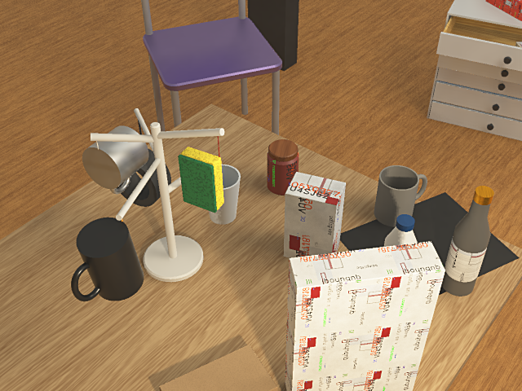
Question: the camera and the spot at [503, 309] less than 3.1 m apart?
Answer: yep

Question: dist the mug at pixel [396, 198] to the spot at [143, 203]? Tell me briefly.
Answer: 0.5 m

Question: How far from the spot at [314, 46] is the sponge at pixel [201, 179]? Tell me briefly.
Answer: Looks like 2.5 m.

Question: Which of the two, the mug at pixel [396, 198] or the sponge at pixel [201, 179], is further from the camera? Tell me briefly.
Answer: It would be the mug.

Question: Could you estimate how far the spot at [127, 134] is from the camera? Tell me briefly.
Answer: Looks like 1.1 m.

